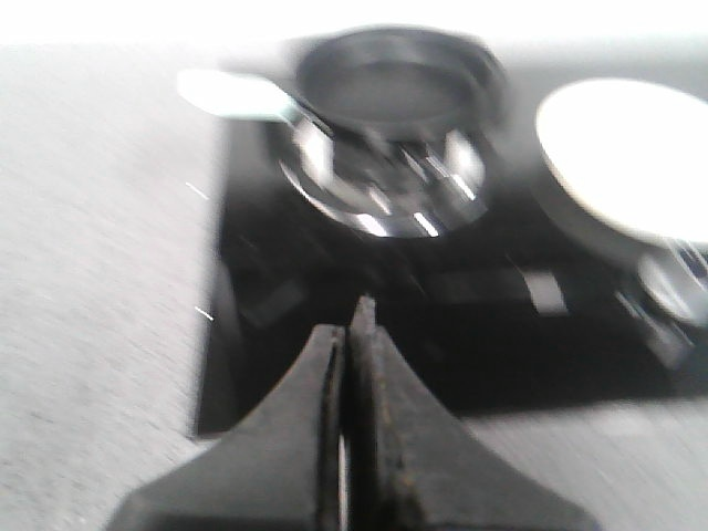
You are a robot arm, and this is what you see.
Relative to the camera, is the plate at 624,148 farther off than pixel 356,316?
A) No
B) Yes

B)

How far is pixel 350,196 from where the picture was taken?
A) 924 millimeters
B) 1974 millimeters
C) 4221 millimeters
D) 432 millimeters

D)

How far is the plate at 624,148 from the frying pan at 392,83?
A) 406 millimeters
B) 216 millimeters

B)

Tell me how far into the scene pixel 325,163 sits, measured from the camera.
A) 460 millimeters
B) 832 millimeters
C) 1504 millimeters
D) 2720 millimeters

A)

